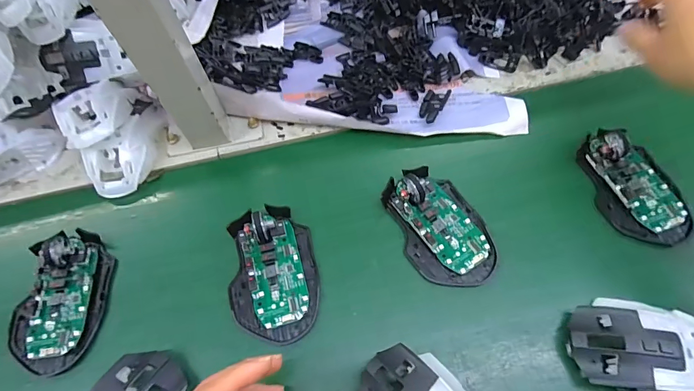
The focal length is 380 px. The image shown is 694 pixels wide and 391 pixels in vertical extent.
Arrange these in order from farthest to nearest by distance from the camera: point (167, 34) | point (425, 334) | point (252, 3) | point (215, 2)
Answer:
point (252, 3)
point (215, 2)
point (425, 334)
point (167, 34)

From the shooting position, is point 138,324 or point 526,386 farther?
point 138,324

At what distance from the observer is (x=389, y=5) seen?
458mm

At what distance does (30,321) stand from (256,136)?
24.5 centimetres

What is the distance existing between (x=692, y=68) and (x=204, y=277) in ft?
1.364

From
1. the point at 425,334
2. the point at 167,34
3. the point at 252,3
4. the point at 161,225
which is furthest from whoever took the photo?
the point at 252,3

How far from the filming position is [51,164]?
15.36 inches

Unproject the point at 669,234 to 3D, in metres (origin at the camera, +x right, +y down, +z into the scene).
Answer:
(0.278, 0.033, 0.331)

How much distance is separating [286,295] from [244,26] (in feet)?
1.074

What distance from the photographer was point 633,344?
10.37 inches

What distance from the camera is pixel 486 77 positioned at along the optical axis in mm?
420

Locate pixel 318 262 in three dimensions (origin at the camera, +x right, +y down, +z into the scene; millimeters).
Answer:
(-25, 58, 333)

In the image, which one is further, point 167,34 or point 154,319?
point 154,319

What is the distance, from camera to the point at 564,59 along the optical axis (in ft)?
1.391

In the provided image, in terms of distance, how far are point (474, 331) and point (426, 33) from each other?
32.2 centimetres

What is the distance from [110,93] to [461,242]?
1.175 ft

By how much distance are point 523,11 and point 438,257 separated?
0.312m

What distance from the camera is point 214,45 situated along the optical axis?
43.1cm

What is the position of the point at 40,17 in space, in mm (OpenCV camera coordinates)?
(-298, -173, 373)

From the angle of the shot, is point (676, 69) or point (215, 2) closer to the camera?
point (676, 69)

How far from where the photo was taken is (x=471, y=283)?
0.317 metres

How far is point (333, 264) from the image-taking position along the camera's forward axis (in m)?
0.334

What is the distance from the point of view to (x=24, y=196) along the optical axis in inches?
14.82
